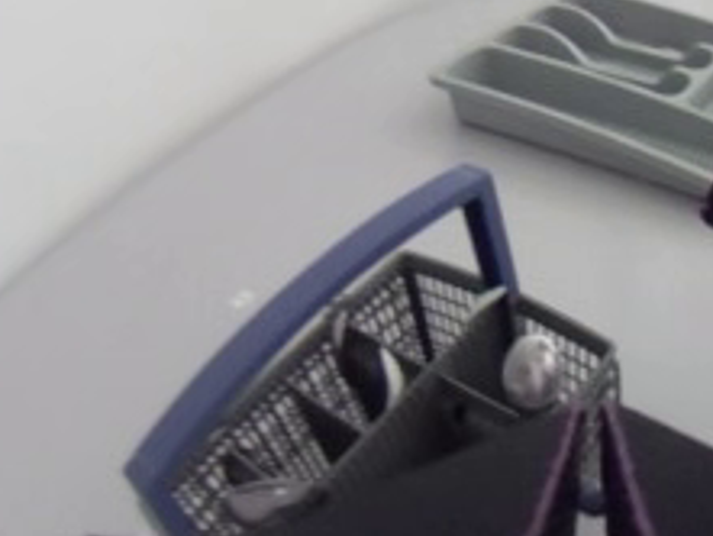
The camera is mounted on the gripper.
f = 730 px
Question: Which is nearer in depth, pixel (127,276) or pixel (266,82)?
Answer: pixel (127,276)

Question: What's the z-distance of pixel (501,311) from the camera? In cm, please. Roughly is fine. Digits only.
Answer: 39

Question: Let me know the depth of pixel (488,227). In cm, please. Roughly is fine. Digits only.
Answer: 35

